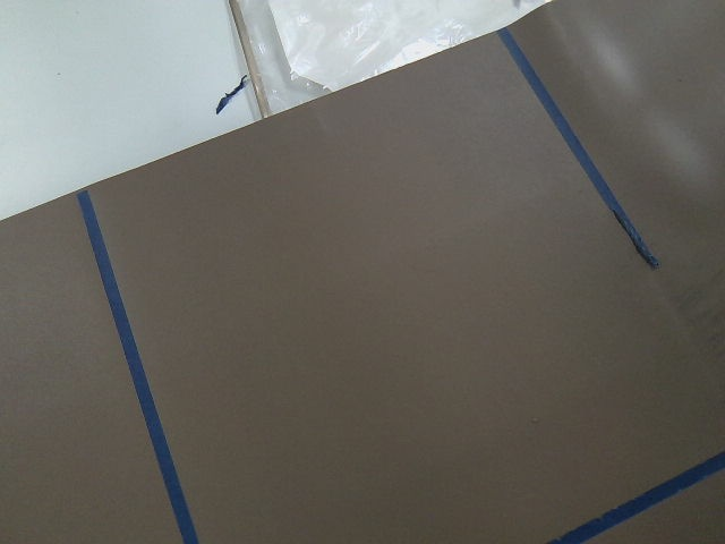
1. Where along the depth axis is point (110, 328), counting from the camera? Give it in mm.
About 415 mm
2. How far does the camera sit from point (221, 368)? Give it in mm.
About 404 mm
3. Measure how far point (446, 287) and point (241, 124) are from each other. Give it in mm.
About 309 mm
4. What is the depth value of point (681, 62)? Give it in mm.
About 479 mm
5. i need the depth for point (136, 236)
Give it in mm.
About 436 mm
6. In this image, which is closer: point (241, 124) or point (169, 453)?
Point (169, 453)
